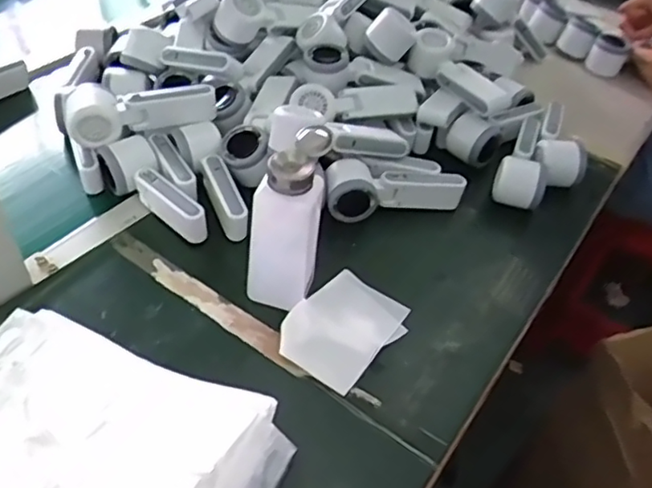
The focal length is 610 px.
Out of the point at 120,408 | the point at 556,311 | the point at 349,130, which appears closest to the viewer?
the point at 120,408

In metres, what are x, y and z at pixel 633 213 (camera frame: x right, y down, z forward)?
(0.560, -0.056, 1.109)

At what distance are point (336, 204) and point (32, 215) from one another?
397mm

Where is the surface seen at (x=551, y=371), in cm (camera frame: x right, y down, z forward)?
(57.7, 32.6, 156.4)

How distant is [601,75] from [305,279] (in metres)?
0.710

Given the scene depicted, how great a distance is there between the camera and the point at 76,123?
0.684 m

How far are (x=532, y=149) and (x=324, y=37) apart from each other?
0.303m

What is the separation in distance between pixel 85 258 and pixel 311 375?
0.264 meters

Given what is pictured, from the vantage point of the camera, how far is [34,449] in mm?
425

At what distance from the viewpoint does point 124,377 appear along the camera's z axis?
48.0cm

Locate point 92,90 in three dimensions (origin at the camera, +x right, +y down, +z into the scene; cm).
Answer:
(-27.1, -17.9, 70.9)

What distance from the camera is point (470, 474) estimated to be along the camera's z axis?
1.464 meters

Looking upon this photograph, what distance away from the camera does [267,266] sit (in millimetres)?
592

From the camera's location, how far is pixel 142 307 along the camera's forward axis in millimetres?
596

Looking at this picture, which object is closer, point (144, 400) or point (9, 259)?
point (144, 400)

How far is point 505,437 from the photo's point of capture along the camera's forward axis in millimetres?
1449

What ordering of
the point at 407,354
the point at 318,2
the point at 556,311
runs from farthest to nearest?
1. the point at 556,311
2. the point at 318,2
3. the point at 407,354

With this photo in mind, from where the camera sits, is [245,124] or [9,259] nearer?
[9,259]

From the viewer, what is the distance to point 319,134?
0.521 m

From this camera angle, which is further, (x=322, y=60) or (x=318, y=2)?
(x=318, y=2)

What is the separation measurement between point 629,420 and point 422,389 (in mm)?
362

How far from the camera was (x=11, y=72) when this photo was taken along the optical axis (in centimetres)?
81.9

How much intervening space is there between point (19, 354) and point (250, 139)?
0.352m
